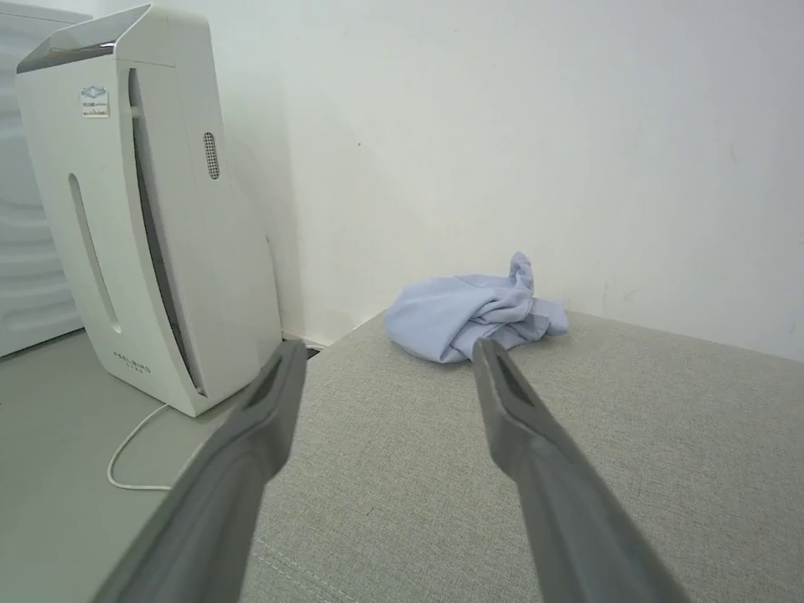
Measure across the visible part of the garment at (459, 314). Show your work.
True span: about 16.1 cm
Edge pixels: (388, 334), (532, 295)
Span in pixels = sqrt((532 - 388)^2 + (334 - 295)^2) = 149 px
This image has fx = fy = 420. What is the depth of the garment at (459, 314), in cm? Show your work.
Distance from the camera = focal length * true span / span in pixels = 420 * 16.1 / 149 = 45.4 cm
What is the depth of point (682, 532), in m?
0.256
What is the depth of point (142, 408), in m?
0.993
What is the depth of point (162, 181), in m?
0.723
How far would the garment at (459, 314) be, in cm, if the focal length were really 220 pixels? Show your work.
Distance from the camera = focal length * true span / span in pixels = 220 * 16.1 / 149 = 23.8 cm
